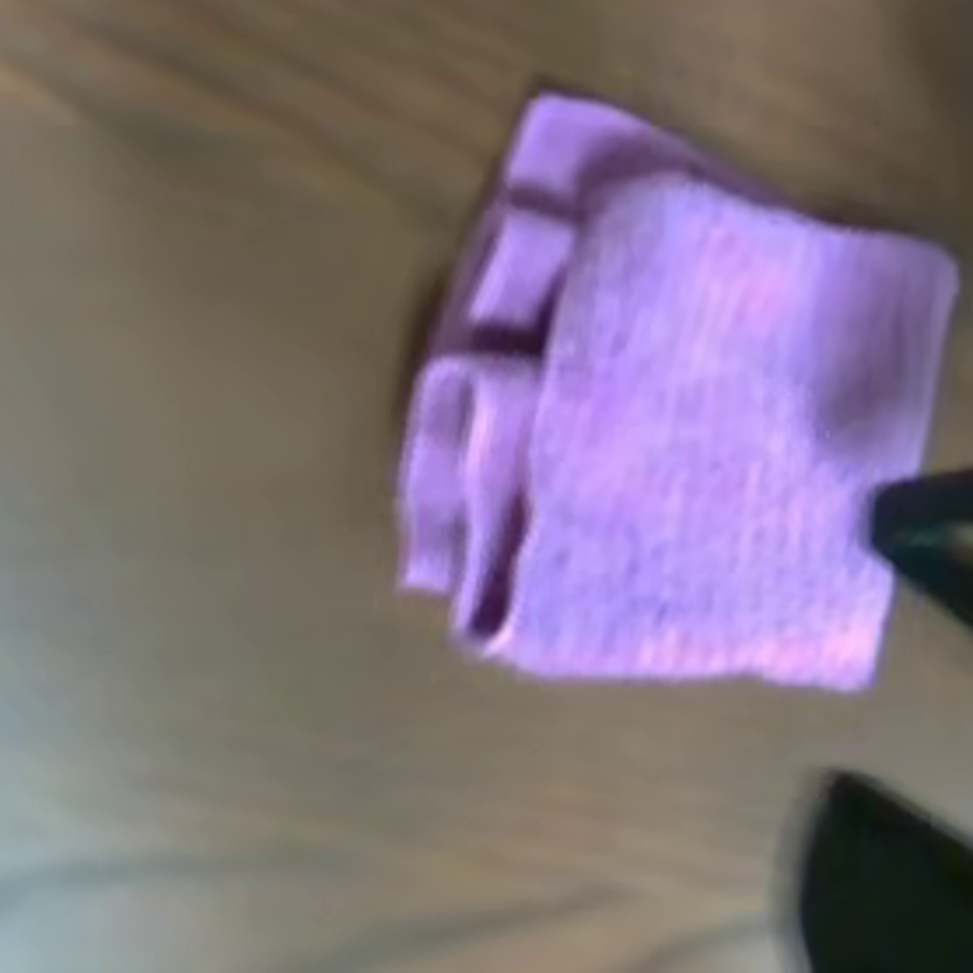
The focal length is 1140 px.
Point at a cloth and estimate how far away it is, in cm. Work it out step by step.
Location: (677, 383)
Edge pixels: (610, 676), (723, 171)
Size in pixels = sqrt((723 - 610)^2 + (676 - 171)^2) = 517 px
Real size ≈ 15.1 cm
Depth = focal length * real size / size in pixels = 1140 * 15.1 / 517 = 33.3 cm
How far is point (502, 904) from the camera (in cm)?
34.0
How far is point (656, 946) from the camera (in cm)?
35.8
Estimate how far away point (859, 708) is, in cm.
37.4
